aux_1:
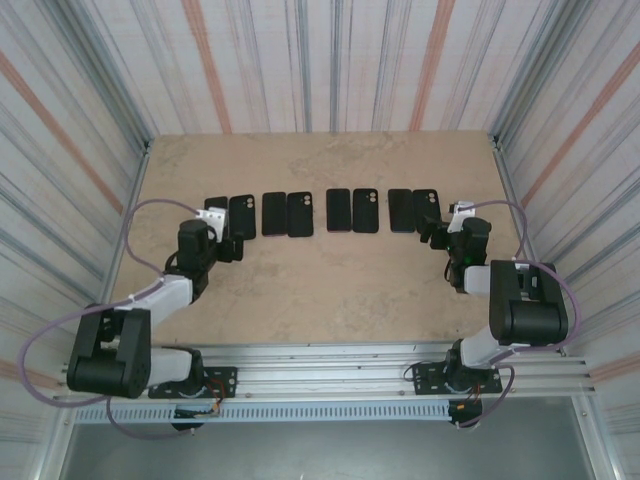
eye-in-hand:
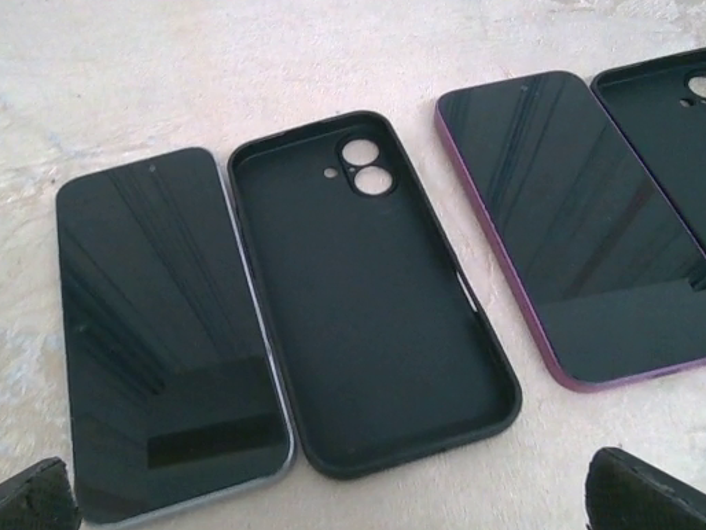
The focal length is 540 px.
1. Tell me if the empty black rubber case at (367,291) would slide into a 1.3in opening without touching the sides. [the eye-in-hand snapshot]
no
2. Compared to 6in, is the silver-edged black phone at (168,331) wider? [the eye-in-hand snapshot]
no
